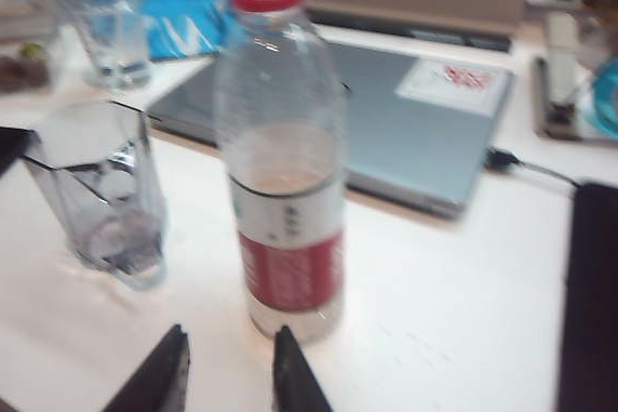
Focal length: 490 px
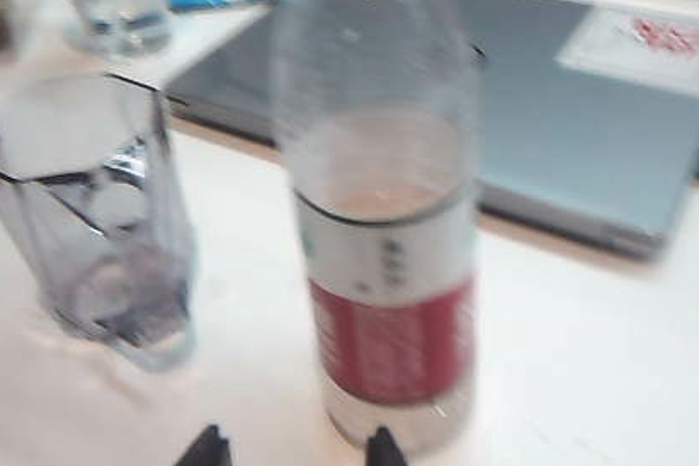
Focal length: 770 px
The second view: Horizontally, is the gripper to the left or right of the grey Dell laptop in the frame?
left

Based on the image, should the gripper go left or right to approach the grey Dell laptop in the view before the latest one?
right

